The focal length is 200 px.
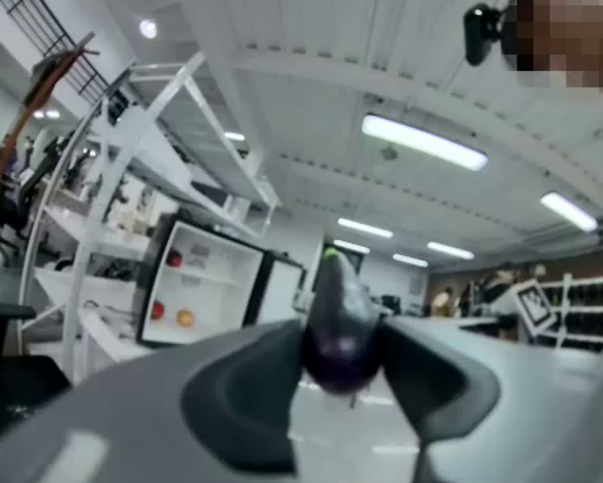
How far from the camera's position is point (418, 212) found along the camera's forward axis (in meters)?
3.459

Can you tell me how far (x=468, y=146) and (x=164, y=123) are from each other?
244.7cm

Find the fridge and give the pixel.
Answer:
(197, 277)

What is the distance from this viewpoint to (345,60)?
1.291 metres

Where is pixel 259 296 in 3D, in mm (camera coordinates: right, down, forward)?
(-179, 235, 881)

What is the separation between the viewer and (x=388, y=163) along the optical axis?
2.447 metres

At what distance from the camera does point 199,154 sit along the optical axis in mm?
1680

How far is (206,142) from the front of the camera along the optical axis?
1.388 m

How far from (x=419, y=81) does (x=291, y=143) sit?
1981 millimetres

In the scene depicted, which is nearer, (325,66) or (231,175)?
(325,66)

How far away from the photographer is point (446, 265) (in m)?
5.897

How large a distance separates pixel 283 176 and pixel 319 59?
273.9 cm

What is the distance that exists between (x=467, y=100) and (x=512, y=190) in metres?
1.661

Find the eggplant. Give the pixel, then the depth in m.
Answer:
(343, 333), 0.103 m

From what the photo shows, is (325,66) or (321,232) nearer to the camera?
(325,66)

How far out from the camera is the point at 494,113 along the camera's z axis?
3.566ft

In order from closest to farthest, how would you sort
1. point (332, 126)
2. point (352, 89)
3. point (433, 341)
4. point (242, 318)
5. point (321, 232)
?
point (433, 341) < point (242, 318) < point (352, 89) < point (332, 126) < point (321, 232)

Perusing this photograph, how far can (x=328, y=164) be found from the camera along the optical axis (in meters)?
3.049

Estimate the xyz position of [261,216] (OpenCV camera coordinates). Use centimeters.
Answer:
(-118.3, -72.3, 602.8)
